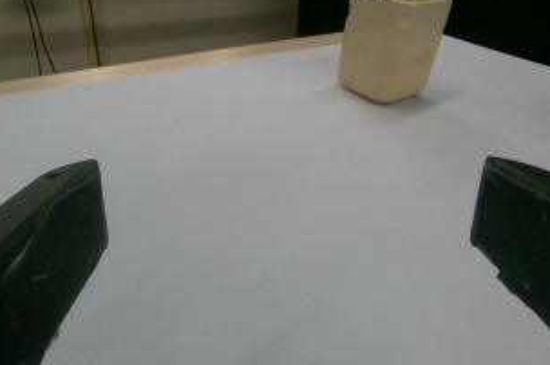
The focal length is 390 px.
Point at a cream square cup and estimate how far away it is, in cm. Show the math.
Location: (393, 44)
Edge pixels: (345, 32), (434, 54)
Size in pixels = √((434 − 345)² + (54 − 32)²) = 92 px
Actual size ≈ 9.6 cm
Distance = focal length × actual size / size in pixels = 390 × 9.6 / 92 = 40.7 cm
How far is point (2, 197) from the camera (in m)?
0.261
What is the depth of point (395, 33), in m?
0.377
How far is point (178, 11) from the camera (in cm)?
158.2
